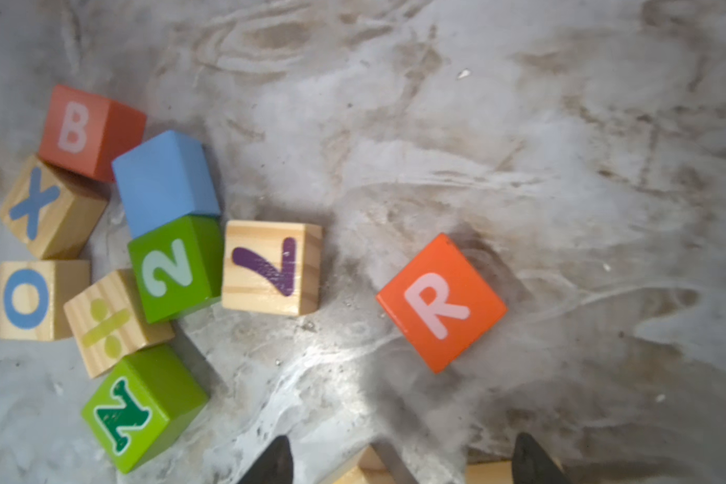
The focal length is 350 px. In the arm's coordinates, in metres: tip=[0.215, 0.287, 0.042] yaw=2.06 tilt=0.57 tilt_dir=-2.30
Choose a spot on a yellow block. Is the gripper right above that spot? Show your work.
Yellow block: at (113, 330)
Going straight down, the gripper lands at: (422, 414)
Gap right in the picture ~ -0.114 m
Gap up in the picture ~ 0.026 m
Picture right, in the arm's axes = (cos(yaw), sin(yaw)) = (cos(2.06), sin(2.06)) = (-0.470, 0.883)
Picture up, in the arm's axes = (-sin(yaw), cos(yaw)) = (-0.883, -0.470)
Move = gap right * picture right + gap up * picture up = -0.114 * (-0.470, 0.883) + 0.026 * (-0.883, -0.470) = (0.031, -0.113) m
Goal = tip + move = (0.215, 0.287) + (0.031, -0.113) = (0.246, 0.174) m
Distance to move = sqrt(0.031**2 + (-0.113)**2) = 0.117 m
Lined up (within 0.02 m)? 0.117 >= 0.02, so no
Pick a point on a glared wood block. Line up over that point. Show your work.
Glared wood block: at (39, 285)
Going straight down, the gripper lands at: (422, 414)
Gap right in the picture ~ -0.152 m
Gap up in the picture ~ 0.041 m
Picture right, in the arm's axes = (cos(yaw), sin(yaw)) = (cos(2.06), sin(2.06)) = (-0.470, 0.883)
Picture up, in the arm's axes = (-sin(yaw), cos(yaw)) = (-0.883, -0.470)
Move = gap right * picture right + gap up * picture up = -0.152 * (-0.470, 0.883) + 0.041 * (-0.883, -0.470) = (0.035, -0.153) m
Goal = tip + move = (0.215, 0.287) + (0.035, -0.153) = (0.250, 0.134) m
Distance to move = sqrt(0.035**2 + (-0.153)**2) = 0.157 m
Lined up to begin with (within 0.02 m)? 0.157 >= 0.02, so no
